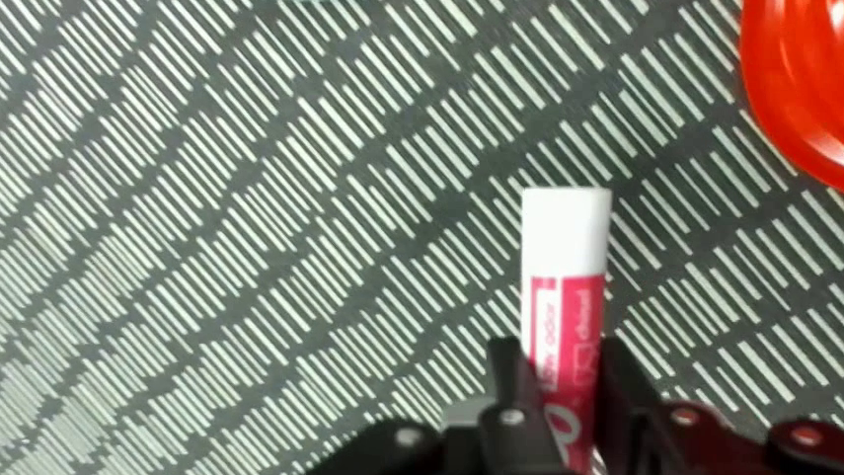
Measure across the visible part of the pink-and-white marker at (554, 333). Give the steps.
Actual size ≈ 1.7 cm
Opposite edges: (521, 331), (600, 337)
Size in pixels = √((600 − 521)² + (337 − 331)²) = 79 px
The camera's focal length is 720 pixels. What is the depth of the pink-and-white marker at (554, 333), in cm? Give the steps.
Depth = focal length × actual size / size in pixels = 720 × 1.7 / 79 = 15.5 cm
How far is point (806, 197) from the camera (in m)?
0.24
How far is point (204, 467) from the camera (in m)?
0.36
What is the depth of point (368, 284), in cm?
29.8
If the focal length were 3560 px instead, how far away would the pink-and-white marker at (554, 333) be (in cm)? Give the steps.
Depth = focal length × actual size / size in pixels = 3560 × 1.7 / 79 = 76.6 cm
